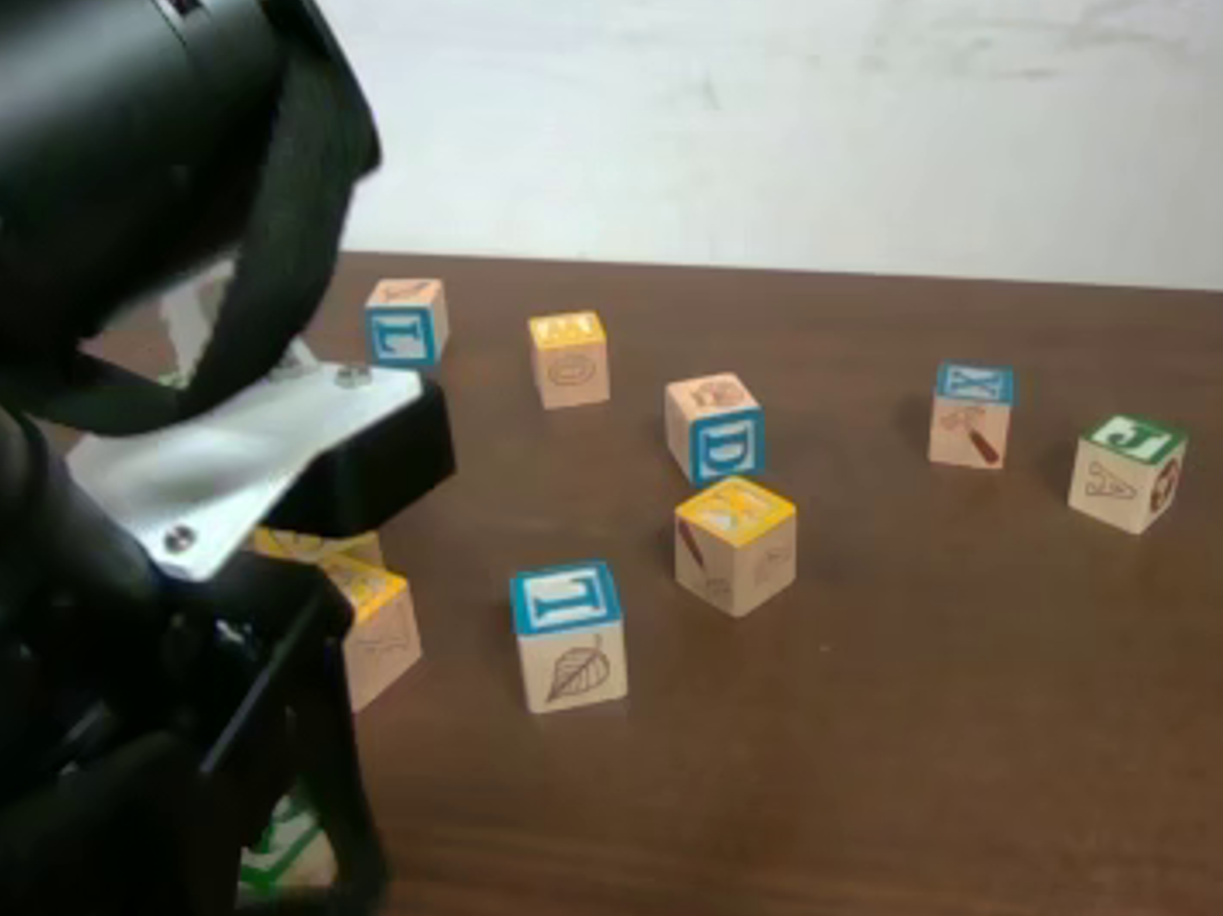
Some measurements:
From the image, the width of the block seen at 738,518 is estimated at 39 millimeters.
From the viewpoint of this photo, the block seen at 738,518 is 369 millimeters away.
